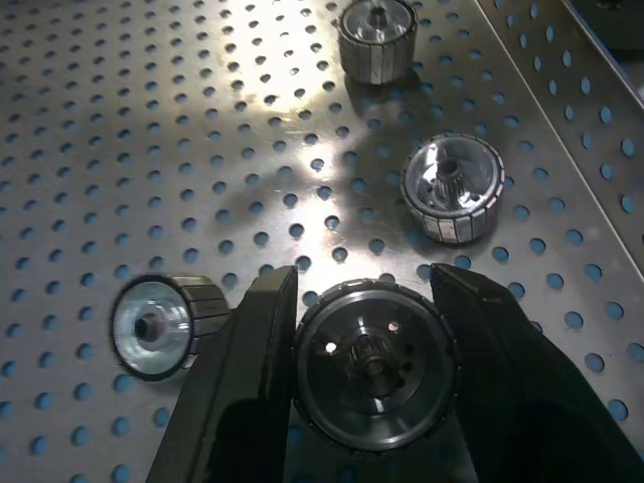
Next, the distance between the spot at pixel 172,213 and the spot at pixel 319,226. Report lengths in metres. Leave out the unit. 0.066
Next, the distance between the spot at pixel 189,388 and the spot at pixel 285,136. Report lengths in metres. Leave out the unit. 0.141
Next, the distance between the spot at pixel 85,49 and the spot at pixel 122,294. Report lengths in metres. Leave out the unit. 0.176
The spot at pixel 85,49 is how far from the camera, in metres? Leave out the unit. 0.224
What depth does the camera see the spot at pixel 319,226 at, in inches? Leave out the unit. 6.4
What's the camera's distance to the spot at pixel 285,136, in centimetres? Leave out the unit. 18.4
